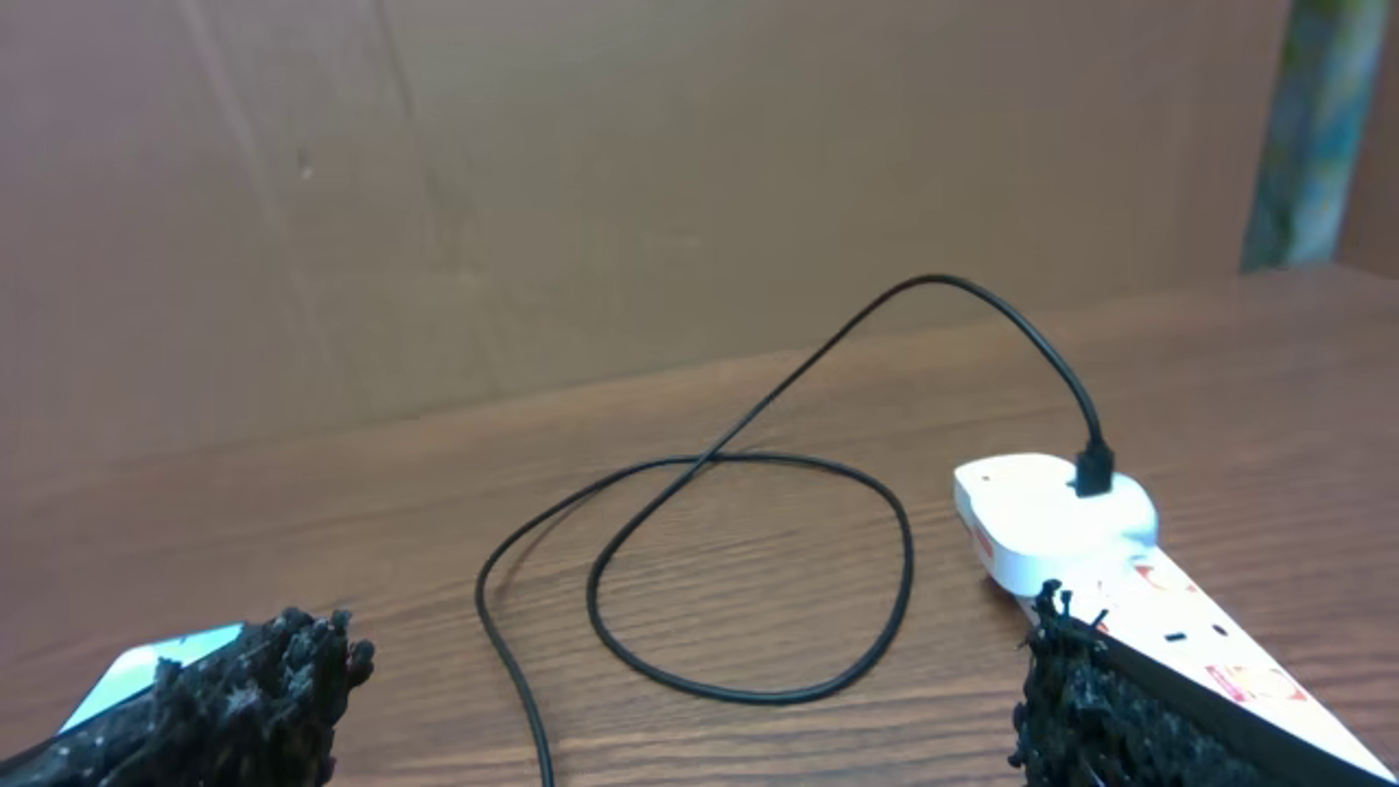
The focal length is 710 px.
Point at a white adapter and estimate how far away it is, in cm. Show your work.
Position in the image: (1052, 534)
Edge pixels: (973, 537), (1140, 486)
Size in pixels = sqrt((1140 - 973)**2 + (537 - 486)**2) = 175 px
Real size ~ 7.1 cm
Depth = focal length * real size / size in pixels = 710 * 7.1 / 175 = 28.8 cm
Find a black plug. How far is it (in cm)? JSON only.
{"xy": [1096, 462], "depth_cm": 29.2}
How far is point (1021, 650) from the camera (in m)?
0.307
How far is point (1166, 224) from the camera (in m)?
0.592
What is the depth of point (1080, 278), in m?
0.613
